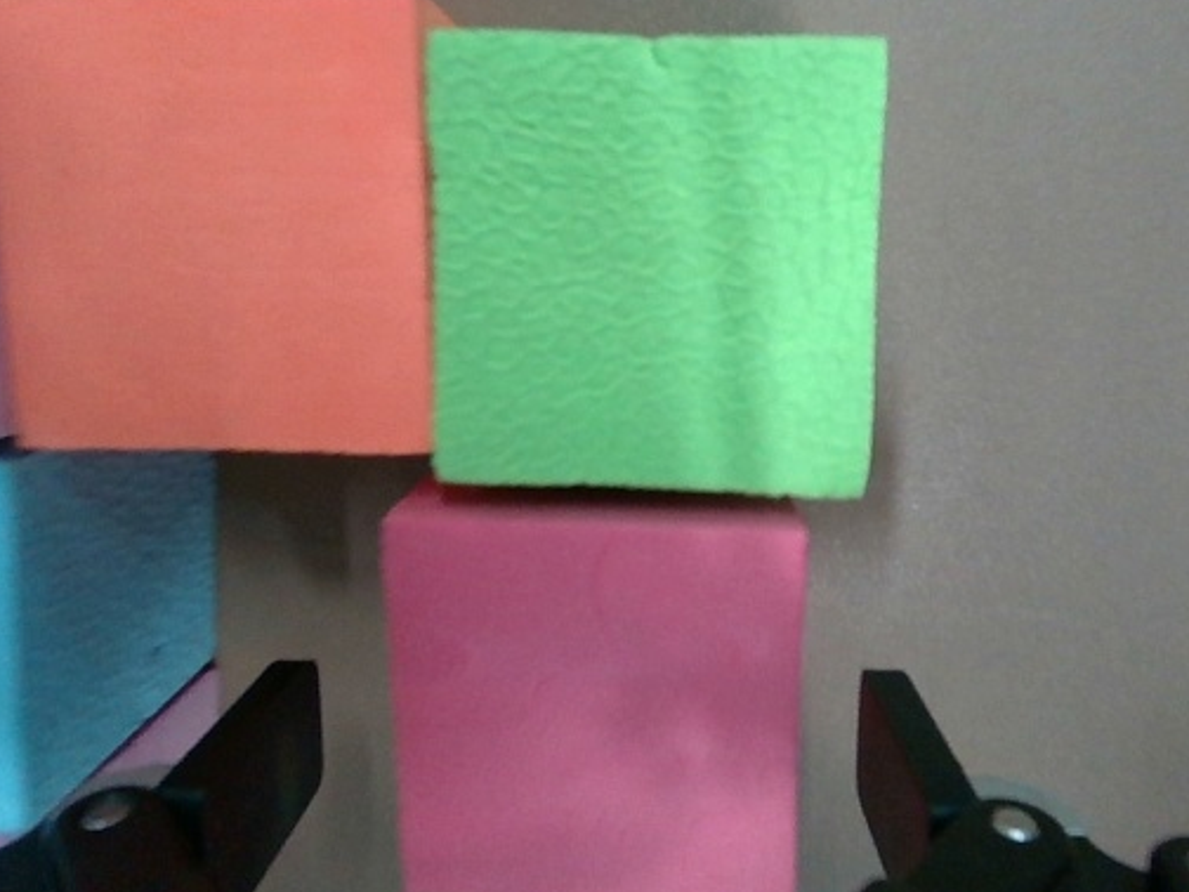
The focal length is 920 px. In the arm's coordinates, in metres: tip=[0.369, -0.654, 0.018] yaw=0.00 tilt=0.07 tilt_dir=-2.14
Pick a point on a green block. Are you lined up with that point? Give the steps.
Green block: at (657, 258)
Where the gripper would land: (591, 716)
Gap right in the image ≈ 0.014 m
Gap up in the image ≈ 0.083 m
Image right, in the arm's axes = (cos(yaw), sin(yaw)) = (cos(0.00), sin(0.00)) = (1.000, 0.000)
Image up, in the arm's axes = (-sin(yaw), cos(yaw)) = (0.000, 1.000)
Move = gap right * image right + gap up * image up = 0.014 * (1.000, 0.000) + 0.083 * (0.000, 1.000) = (0.014, 0.083) m
New position = tip + move = (0.369, -0.654) + (0.014, 0.083) = (0.383, -0.571) m
Distance to move = sqrt(0.014^2 + 0.083^2) = 0.084 m
Lined up (within 0.02 m)? 0.084 >= 0.02, so no
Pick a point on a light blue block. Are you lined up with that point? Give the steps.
Light blue block: at (41, 631)
Where the gripper would land: (591, 716)
Gap right in the image ≈ -0.079 m
Gap up in the image ≈ 0.029 m
Image right, in the arm's axes = (cos(yaw), sin(yaw)) = (cos(0.00), sin(0.00)) = (1.000, 0.000)
Image up, in the arm's axes = (-sin(yaw), cos(yaw)) = (0.000, 1.000)
Move = gap right * image right + gap up * image up = -0.079 * (1.000, 0.000) + 0.029 * (0.000, 1.000) = (-0.079, 0.029) m
New position = tip + move = (0.369, -0.654) + (-0.079, 0.029) = (0.290, -0.625) m
Distance to move = sqrt((-0.079)^2 + 0.029^2) = 0.084 m
Lined up (within 0.02 m)? 0.084 >= 0.02, so no
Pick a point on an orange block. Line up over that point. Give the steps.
Orange block: at (206, 223)
Where the gripper would land: (591, 716)
Gap right in the image ≈ -0.044 m
Gap up in the image ≈ 0.089 m
Image right, in the arm's axes = (cos(yaw), sin(yaw)) = (cos(0.00), sin(0.00)) = (1.000, 0.000)
Image up, in the arm's axes = (-sin(yaw), cos(yaw)) = (0.000, 1.000)
Move = gap right * image right + gap up * image up = -0.044 * (1.000, 0.000) + 0.089 * (0.000, 1.000) = (-0.044, 0.089) m
New position = tip + move = (0.369, -0.654) + (-0.044, 0.089) = (0.325, -0.565) m
Distance to move = sqrt((-0.044)^2 + 0.089^2) = 0.099 m
Lined up to begin with (within 0.02 m)? 0.099 >= 0.02, so no
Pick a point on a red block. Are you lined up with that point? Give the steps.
Red block: at (595, 702)
Where the gripper would land: (591, 716)
Gap right in the image ≈ 0.005 m
Gap up in the image ≈ 0.020 m
Image right, in the arm's axes = (cos(yaw), sin(yaw)) = (cos(0.00), sin(0.00)) = (1.000, 0.000)
Image up, in the arm's axes = (-sin(yaw), cos(yaw)) = (0.000, 1.000)
Move = gap right * image right + gap up * image up = 0.005 * (1.000, 0.000) + 0.020 * (0.000, 1.000) = (0.005, 0.020) m
New position = tip + move = (0.369, -0.654) + (0.005, 0.020) = (0.374, -0.634) m
Distance to move = sqrt(0.005^2 + 0.020^2) = 0.021 m
Lined up (within 0.02 m)? 0.021 >= 0.02, so no
